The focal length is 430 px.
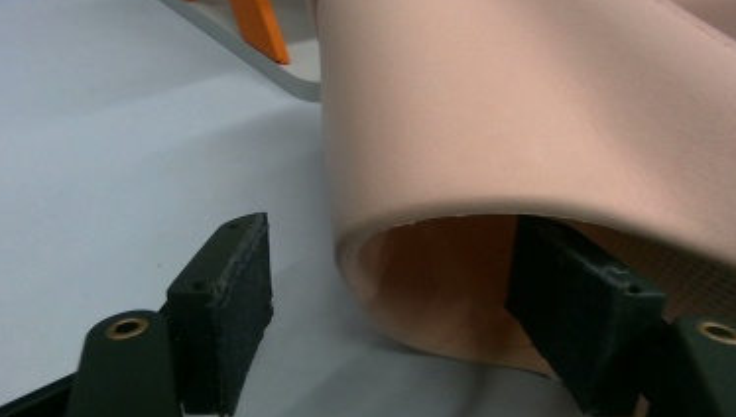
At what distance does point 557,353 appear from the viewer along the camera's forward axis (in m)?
0.080

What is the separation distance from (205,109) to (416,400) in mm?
171

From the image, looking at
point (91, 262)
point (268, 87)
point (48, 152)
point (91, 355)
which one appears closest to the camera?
point (91, 355)

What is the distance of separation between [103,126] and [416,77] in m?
0.184

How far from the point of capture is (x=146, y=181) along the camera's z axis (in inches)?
6.85

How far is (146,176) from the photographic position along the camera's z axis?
0.579 ft

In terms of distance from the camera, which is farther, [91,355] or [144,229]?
[144,229]

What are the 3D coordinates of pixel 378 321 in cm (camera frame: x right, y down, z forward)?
(0.3, 3.0, 11.4)

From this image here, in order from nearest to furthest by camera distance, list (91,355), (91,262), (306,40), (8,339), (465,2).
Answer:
(91,355) → (465,2) → (8,339) → (91,262) → (306,40)

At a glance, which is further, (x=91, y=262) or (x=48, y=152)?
(x=48, y=152)

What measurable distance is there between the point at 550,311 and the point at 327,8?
0.081m

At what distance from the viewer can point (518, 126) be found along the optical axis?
2.54 inches

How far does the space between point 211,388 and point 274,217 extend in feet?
0.335

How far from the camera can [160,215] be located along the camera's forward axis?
16.2 centimetres

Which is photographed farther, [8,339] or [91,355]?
[8,339]

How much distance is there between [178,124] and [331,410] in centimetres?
15.3

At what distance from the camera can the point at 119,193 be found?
0.168 m

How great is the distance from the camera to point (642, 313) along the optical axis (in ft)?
0.217

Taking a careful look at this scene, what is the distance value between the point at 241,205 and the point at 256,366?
6.9cm

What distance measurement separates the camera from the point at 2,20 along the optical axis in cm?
26.3

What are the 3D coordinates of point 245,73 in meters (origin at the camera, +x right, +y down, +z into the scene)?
(-0.071, -0.078, 0.246)

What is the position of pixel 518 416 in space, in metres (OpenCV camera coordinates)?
(0.043, 0.059, 0.122)

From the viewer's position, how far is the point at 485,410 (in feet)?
0.400
